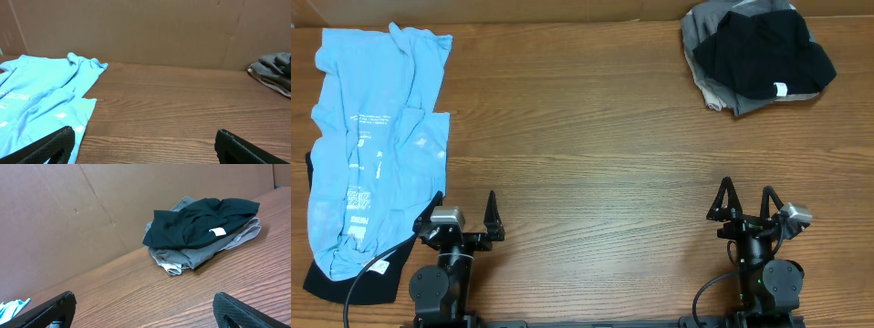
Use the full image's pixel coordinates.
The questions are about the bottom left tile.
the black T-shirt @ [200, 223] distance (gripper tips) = 349mm
